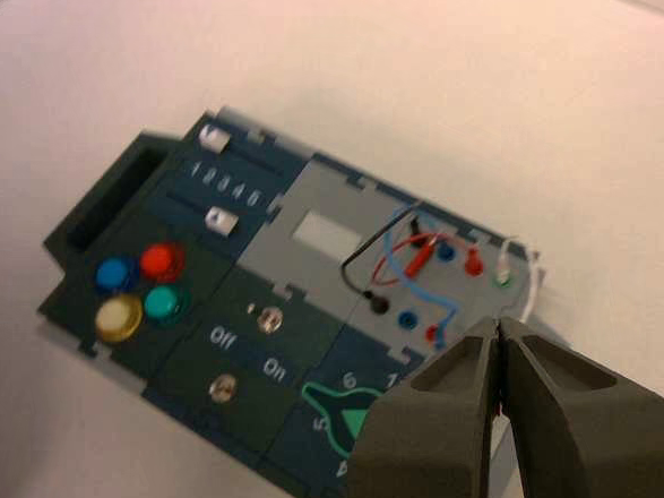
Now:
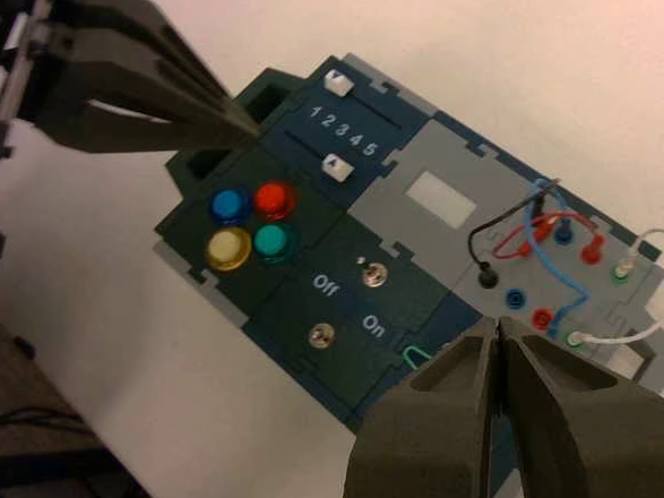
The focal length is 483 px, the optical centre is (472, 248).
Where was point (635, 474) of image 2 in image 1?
on the gripper
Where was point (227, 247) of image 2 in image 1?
[117, 316]
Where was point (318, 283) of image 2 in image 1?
[215, 337]
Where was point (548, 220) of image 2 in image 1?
[428, 240]
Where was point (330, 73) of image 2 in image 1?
[206, 128]
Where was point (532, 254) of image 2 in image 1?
[418, 274]
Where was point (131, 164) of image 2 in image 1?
[12, 246]
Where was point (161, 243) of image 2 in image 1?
[45, 324]
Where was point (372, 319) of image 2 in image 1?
[272, 363]
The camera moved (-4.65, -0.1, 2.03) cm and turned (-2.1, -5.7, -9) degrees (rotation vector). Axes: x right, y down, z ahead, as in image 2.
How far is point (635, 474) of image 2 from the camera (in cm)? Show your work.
In image 1: it moves with the camera, so can't triangulate
Estimated depth ≈ 6.9 cm
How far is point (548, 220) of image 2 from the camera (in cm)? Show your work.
In image 1: (428, 240)
Lens distortion: small
Without the rotation = (428, 240) rotated by (2.1, 5.7, 9) degrees = (479, 219)
Shift in x = 479 - 548 = -69 px
Pixels from centre = 479 - 472 = 7 px
Depth = (focal length * move right - pixels from centre * move ahead) / shift = (483 * (-4.65) - 7 * 2.03) / (-69) = (-2245.95 - 14.21) / (-69) = -2260.16 / (-69) = 32.8 cm
